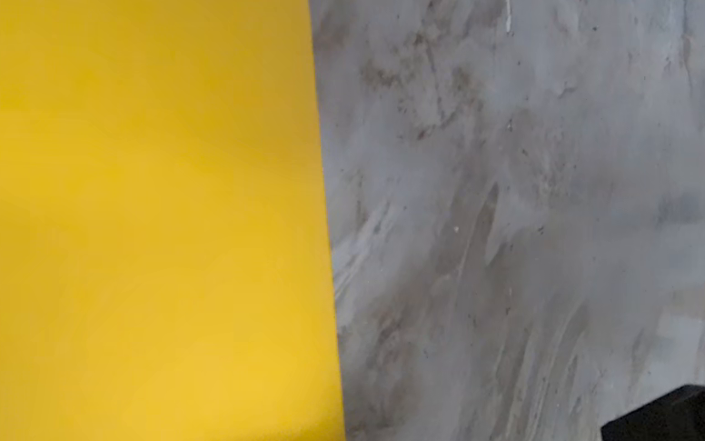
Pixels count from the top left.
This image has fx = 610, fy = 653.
Input: How far into the scene is the point at (40, 29), counting from the camera?
(A) 0.08 meters
(B) 0.13 meters
Output: A
Input: The point at (500, 423) — depth?
(A) 0.20 meters
(B) 0.33 meters
(C) 0.54 meters
(D) 0.88 meters
Output: A
Input: Is the point at (46, 291) nearer to the camera than the point at (417, 365), or the other way round?
(A) the point at (417, 365)
(B) the point at (46, 291)
Output: B
Input: The point at (690, 81) or the point at (332, 354): which one is nearer the camera?
(A) the point at (332, 354)
(B) the point at (690, 81)
Output: A
Input: Find the distance between the point at (245, 223) and the camera.
(A) 0.11 meters
(B) 0.20 meters
Output: A
Input: Could you tell me how far apart the point at (332, 354) and the point at (40, 29) really are?
(A) 0.04 meters
(B) 0.02 meters
(C) 0.15 meters
(D) 0.08 meters
Output: D
